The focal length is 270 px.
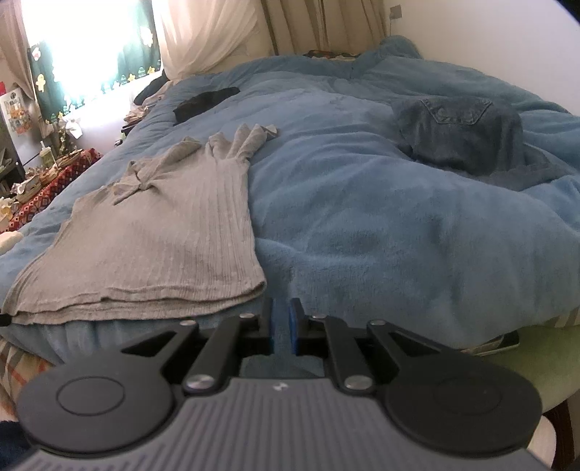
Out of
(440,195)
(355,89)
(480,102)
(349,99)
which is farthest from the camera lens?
(355,89)

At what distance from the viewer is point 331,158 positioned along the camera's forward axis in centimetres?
25.9

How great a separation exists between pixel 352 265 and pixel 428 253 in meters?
0.06

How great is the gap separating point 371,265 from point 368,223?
3.6 centimetres

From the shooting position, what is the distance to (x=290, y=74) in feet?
3.86

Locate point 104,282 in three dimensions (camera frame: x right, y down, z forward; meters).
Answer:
(-0.172, 0.042, 0.217)

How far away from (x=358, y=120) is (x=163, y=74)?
1.98 meters

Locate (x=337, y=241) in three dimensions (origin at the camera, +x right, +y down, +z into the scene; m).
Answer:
(0.041, 0.002, 0.188)

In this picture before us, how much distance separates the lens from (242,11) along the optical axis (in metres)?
1.32

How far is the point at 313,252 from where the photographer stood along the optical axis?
0.19 metres

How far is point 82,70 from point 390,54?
2.50 m

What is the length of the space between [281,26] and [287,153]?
1.69 metres

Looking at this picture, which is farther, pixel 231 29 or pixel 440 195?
pixel 231 29

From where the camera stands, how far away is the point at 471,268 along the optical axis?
148 millimetres

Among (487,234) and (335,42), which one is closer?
(487,234)

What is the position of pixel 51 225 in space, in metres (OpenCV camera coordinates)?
(-0.491, -0.030, 0.416)

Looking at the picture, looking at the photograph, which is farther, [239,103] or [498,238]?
[239,103]

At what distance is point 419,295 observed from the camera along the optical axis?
149 mm

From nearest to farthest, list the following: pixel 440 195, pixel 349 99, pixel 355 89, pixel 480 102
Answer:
pixel 440 195
pixel 480 102
pixel 349 99
pixel 355 89

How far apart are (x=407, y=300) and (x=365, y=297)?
27mm

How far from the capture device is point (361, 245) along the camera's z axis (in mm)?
180

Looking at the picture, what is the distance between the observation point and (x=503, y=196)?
0.584ft

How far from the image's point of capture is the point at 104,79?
164.1 cm
